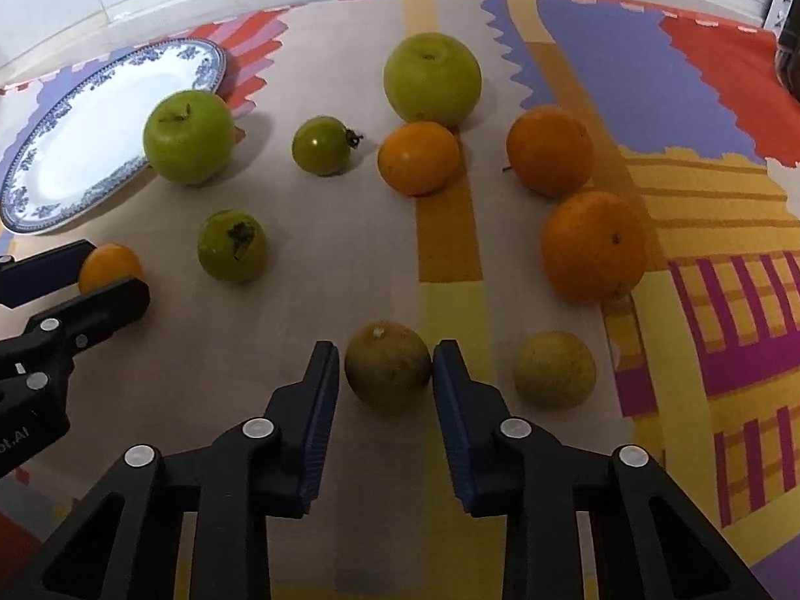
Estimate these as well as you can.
If the similar yellowish fruit at (554, 367) were knocked straight sideways toward the farther of the photo's left and right edges, which edge would it head for, right or left? -> left
If the camera pans left, does the similar yellowish fruit at (554, 367) leave the frame later or earlier than whatever is at the centre right now? -> earlier
